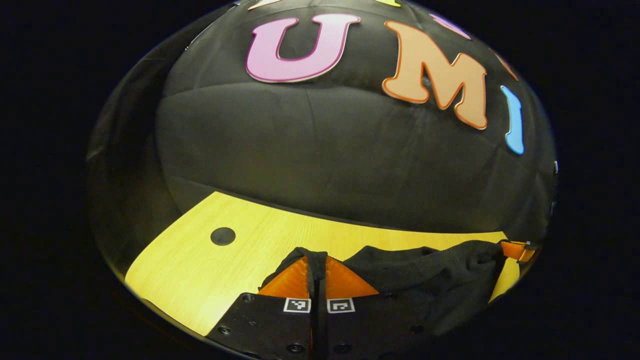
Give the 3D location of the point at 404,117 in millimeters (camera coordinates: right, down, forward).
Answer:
(170, -145, 260)

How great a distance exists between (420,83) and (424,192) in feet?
0.93

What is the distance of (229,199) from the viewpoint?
14.15 inches

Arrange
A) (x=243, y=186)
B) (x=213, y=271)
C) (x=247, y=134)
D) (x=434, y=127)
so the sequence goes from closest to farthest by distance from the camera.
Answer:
(x=213, y=271)
(x=434, y=127)
(x=247, y=134)
(x=243, y=186)

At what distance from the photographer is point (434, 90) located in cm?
21.4

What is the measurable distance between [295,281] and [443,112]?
0.40 metres

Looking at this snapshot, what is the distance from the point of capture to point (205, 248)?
203 mm

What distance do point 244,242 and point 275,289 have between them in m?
0.21

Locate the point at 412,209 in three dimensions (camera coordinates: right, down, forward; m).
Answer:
(0.229, 0.078, 0.340)

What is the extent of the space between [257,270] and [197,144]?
1.337 feet

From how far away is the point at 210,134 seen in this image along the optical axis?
0.33 m

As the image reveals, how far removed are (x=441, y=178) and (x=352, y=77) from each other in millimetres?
320

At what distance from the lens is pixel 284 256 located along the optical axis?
0.795 feet

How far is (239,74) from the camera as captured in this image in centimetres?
26.5

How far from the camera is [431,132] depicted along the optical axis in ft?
0.85

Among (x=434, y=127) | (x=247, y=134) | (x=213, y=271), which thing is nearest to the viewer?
(x=213, y=271)

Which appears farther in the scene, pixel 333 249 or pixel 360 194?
pixel 360 194

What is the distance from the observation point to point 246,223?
29.7 centimetres

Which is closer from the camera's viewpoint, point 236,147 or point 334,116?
point 334,116

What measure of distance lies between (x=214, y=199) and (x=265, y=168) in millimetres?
168

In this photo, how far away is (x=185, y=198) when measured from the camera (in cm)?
39.4

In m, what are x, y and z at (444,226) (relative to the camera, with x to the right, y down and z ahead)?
(0.379, 0.156, 0.351)

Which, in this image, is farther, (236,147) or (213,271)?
(236,147)
